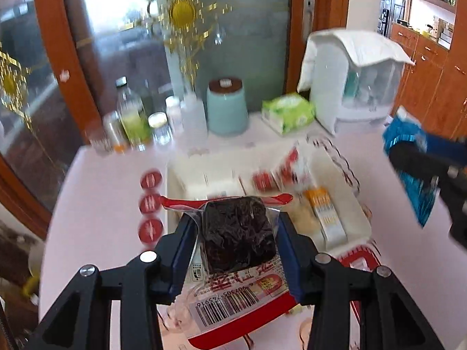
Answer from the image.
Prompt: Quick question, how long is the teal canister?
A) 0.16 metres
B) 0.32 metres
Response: A) 0.16 metres

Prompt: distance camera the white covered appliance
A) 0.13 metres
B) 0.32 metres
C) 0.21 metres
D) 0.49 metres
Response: D) 0.49 metres

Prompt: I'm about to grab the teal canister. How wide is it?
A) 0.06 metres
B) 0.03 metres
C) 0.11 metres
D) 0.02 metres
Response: C) 0.11 metres

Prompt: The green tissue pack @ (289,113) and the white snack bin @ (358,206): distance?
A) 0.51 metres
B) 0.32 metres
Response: B) 0.32 metres

